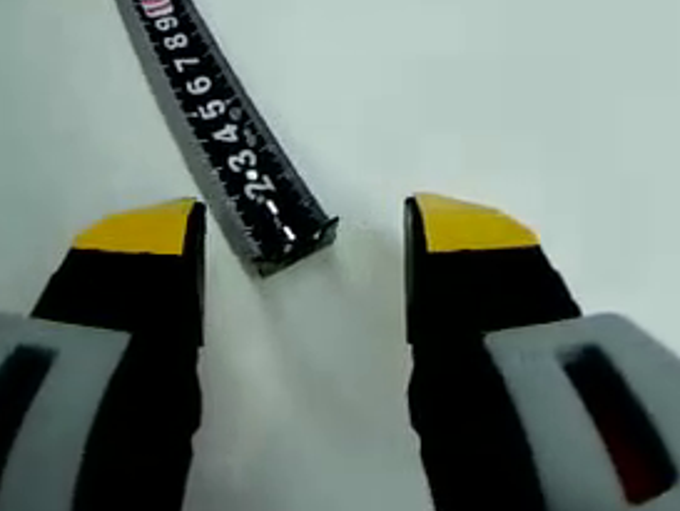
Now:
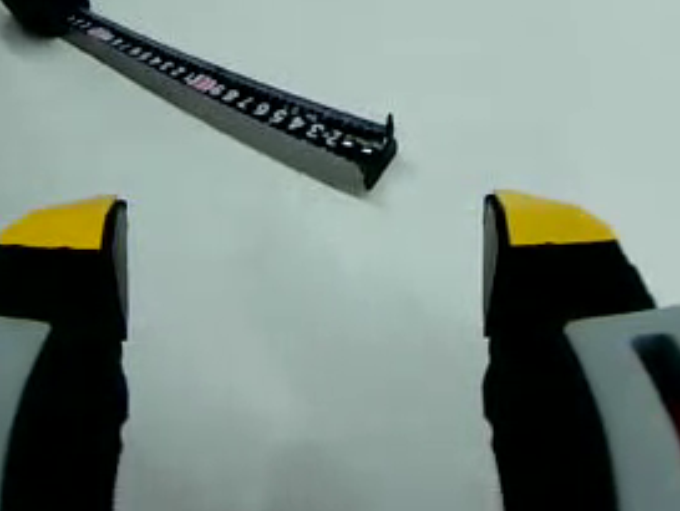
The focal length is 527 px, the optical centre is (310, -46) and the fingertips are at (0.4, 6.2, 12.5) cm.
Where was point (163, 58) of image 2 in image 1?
out of view
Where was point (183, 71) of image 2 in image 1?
out of view
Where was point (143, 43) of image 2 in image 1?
out of view
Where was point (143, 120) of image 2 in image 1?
[79, 5]
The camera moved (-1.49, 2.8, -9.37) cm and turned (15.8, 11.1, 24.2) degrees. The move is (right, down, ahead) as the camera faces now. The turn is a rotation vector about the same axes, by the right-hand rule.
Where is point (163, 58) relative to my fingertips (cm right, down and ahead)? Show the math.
Same point in image 1: out of view, so can't triangulate
Depth ≈ 28.0 cm
Right of the camera ≈ -8.1 cm
Down from the camera ≈ 5.8 cm
Offset = (right, down, depth) - fingertips = (-8.1, 5.8, 28.0) - (0.4, 6.2, 12.5) = (-8.5, -0.4, 15.5) cm
Would closing now pinch that exact spot? no
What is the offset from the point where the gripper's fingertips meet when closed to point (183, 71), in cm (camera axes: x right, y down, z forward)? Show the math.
Same point in image 1: out of view, so can't triangulate
Depth ≈ 26.5 cm
Right of the camera ≈ -6.6 cm
Down from the camera ≈ 6.1 cm
Offset = (right, down, depth) - fingertips = (-6.6, 6.1, 26.5) - (0.4, 6.2, 12.5) = (-7.0, -0.1, 14.0) cm
Would closing now pinch that exact spot? no
